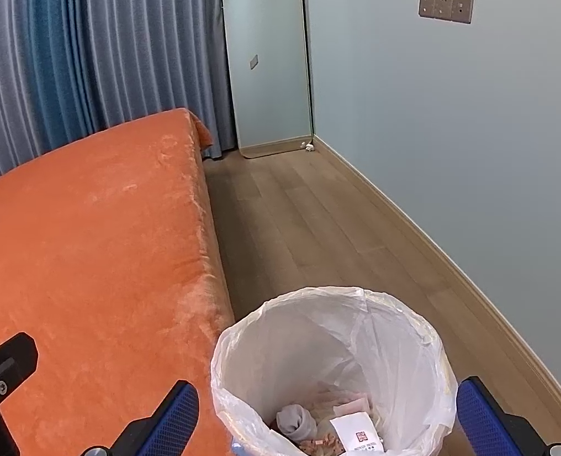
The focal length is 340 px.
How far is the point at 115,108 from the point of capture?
178.5 centimetres

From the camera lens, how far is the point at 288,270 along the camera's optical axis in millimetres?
1216

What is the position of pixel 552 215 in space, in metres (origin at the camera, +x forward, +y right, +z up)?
(0.661, 0.668, 0.064)

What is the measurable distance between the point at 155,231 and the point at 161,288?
0.171 metres

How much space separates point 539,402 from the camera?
2.161ft

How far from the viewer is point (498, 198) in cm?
84.3

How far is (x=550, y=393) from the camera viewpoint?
647mm

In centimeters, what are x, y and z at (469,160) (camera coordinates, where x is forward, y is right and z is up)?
(93.3, 56.5, 23.2)

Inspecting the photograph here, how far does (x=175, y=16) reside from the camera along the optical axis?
1.616 metres

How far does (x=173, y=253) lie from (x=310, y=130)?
1840mm

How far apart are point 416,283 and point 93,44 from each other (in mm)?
2034

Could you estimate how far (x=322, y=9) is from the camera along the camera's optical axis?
1.626m

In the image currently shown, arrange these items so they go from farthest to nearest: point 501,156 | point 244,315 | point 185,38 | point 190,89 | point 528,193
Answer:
point 190,89 > point 185,38 > point 244,315 > point 501,156 > point 528,193

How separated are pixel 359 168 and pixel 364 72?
1.650 feet

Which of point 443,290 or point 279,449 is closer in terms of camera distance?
point 279,449

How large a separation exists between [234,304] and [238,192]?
0.776 meters

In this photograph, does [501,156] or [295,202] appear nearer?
[501,156]

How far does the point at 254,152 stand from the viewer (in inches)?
84.16

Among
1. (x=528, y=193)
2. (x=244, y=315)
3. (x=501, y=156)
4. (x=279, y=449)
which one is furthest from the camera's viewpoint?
(x=244, y=315)

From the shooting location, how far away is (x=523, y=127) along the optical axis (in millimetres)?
700

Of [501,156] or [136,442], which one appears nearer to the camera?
[136,442]

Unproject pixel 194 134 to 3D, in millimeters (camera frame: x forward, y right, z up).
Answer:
(1185, -314, 342)

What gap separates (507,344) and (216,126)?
6.188 feet
